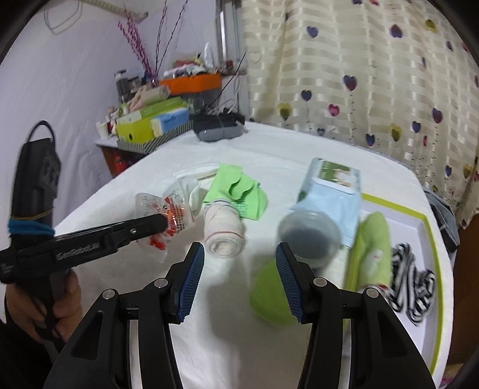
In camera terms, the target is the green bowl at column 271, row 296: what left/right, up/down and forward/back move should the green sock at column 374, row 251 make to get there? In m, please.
left: 0.120, then down: 0.020, then back: 0.024
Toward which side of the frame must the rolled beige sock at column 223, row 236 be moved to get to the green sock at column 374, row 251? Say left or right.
right
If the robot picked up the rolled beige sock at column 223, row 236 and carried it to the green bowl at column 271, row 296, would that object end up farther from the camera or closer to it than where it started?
closer
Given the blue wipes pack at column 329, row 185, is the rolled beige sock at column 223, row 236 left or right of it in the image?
left
